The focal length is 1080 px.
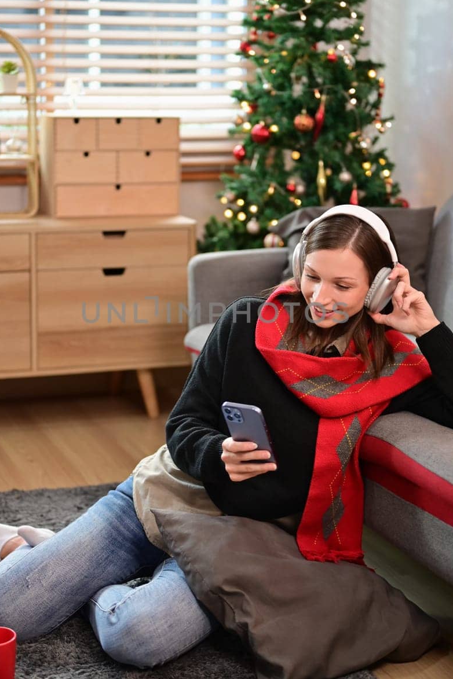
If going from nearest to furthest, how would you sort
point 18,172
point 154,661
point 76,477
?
point 154,661 → point 76,477 → point 18,172

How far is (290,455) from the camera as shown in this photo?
2108 millimetres

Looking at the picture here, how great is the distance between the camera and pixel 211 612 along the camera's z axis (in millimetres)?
2078

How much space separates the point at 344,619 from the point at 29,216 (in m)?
2.20

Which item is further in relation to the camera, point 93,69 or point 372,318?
point 93,69

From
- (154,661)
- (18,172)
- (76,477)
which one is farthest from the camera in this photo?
(18,172)

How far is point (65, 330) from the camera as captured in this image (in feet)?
12.2

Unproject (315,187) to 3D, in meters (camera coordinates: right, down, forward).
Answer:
(0.32, -0.55, 3.90)

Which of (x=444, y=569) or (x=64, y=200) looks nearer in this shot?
(x=444, y=569)

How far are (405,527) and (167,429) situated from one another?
53 cm

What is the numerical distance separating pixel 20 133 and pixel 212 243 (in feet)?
2.74

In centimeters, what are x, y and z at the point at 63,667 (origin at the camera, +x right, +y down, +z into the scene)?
(-32, 64, 210)

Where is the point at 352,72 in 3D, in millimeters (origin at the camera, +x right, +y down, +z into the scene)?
(447, -947, 3800)

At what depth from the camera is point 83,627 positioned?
7.43 ft

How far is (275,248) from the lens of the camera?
3611mm

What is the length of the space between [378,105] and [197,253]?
2.88 ft

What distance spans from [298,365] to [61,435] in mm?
1719

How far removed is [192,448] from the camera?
2094mm

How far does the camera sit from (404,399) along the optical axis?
2.23 m

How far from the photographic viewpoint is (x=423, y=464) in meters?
2.09

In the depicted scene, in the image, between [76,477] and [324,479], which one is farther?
[76,477]

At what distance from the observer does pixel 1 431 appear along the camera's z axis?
3.70 meters

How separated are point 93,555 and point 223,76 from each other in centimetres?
261
